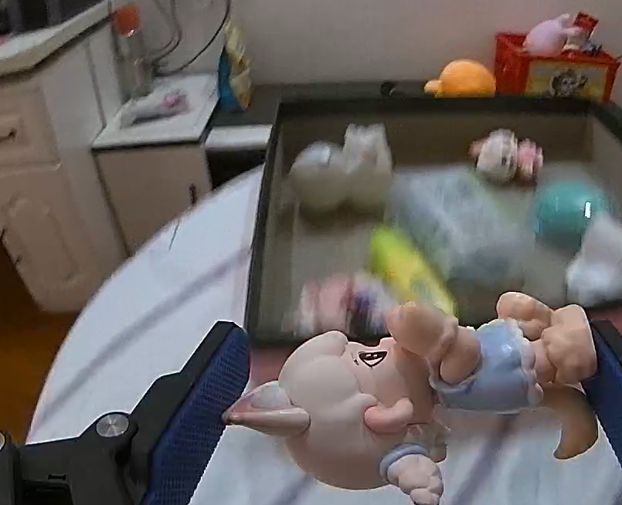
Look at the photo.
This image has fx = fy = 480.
the spot at pixel (504, 494) camera depth: 18 centimetres
the spot at pixel (298, 175) camera depth: 31 centimetres
the spot at pixel (556, 235) camera depth: 28 centimetres
the spot at pixel (340, 305) camera depth: 23 centimetres
